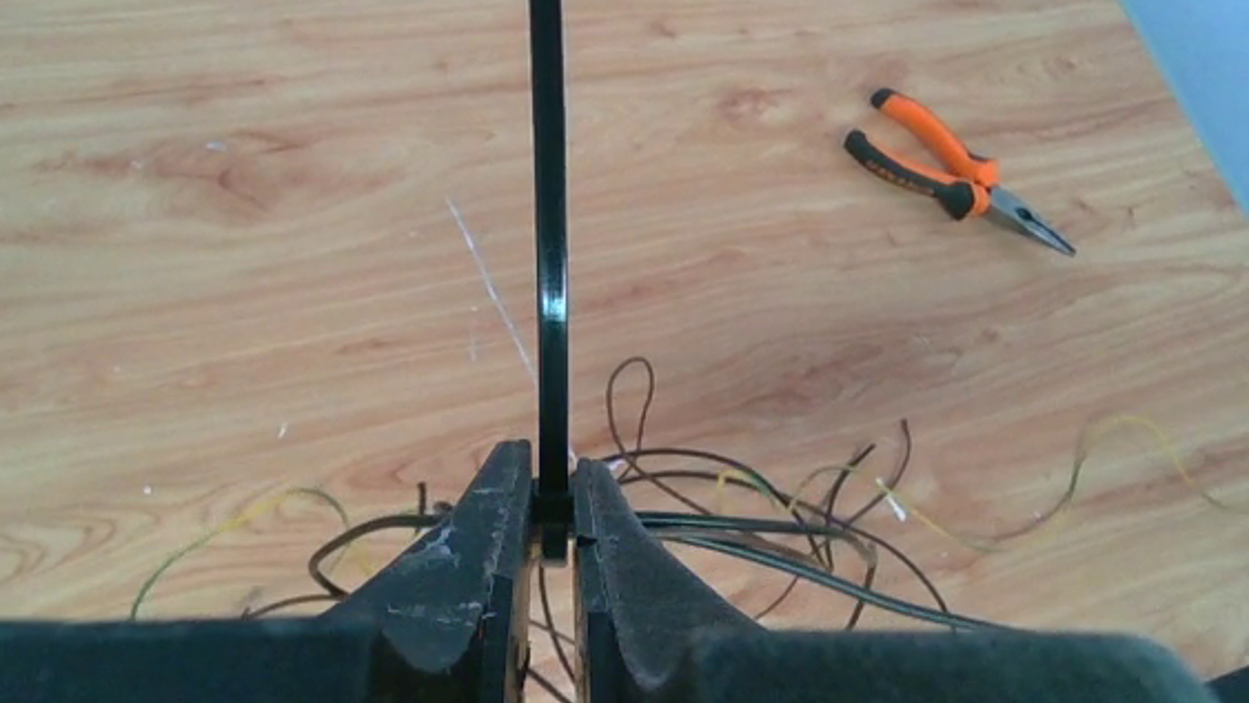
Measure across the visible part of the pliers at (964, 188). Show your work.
True size ≈ 4.3 cm
Endpoints: (947, 214), (984, 158)
Apparent size = √((984 − 947)² + (214 − 158)²) = 67 px
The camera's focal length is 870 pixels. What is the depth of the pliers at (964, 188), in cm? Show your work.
Depth = focal length × true size ÷ apparent size = 870 × 4.3 ÷ 67 = 55.8 cm
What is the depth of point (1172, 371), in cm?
55.1
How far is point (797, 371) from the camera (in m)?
0.49
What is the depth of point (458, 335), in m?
0.45
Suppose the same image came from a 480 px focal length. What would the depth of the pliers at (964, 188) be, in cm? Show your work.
Depth = focal length × true size ÷ apparent size = 480 × 4.3 ÷ 67 = 30.8 cm
